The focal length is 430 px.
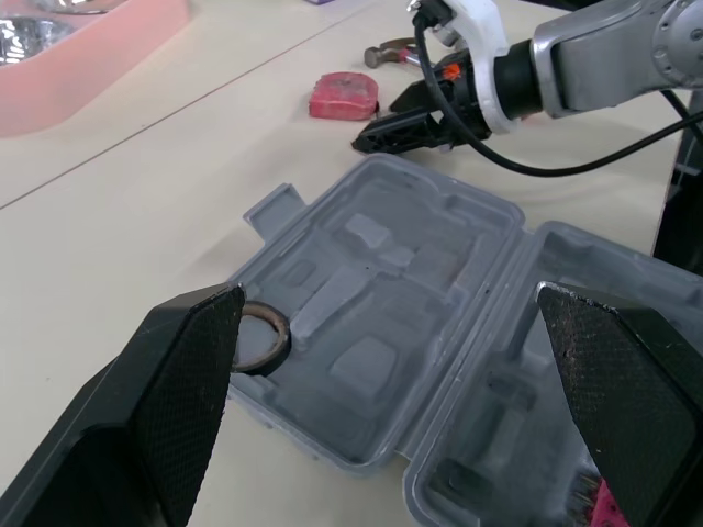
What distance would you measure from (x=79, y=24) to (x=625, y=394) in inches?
21.91

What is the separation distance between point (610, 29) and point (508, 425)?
0.226 metres

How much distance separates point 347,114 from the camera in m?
0.383

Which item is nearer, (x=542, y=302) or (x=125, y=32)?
(x=542, y=302)

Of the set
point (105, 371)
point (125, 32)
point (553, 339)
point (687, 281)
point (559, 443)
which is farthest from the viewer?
point (125, 32)

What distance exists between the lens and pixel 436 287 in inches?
10.06

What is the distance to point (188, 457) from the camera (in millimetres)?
71

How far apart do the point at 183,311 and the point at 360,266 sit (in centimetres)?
19.0

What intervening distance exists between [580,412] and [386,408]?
0.422ft

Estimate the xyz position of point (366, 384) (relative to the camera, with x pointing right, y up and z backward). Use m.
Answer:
(0.008, -0.061, -0.212)

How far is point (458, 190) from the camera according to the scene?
0.975 feet

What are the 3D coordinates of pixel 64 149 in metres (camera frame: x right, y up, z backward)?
(-0.229, 0.089, -0.345)

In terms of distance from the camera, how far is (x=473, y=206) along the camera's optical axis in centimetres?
29.4

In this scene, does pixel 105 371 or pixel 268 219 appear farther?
pixel 268 219

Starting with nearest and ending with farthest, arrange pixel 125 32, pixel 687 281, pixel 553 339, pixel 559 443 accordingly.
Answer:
pixel 553 339 → pixel 559 443 → pixel 687 281 → pixel 125 32

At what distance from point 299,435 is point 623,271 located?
0.213 metres

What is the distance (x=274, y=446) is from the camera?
19.6 centimetres

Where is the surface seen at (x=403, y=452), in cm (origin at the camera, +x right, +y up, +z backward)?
(2.2, -8.1, -18.1)

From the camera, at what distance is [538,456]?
0.194 m

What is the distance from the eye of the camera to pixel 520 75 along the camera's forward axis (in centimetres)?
27.8

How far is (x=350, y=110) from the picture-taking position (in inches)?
15.01

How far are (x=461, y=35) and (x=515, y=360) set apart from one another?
0.676 ft
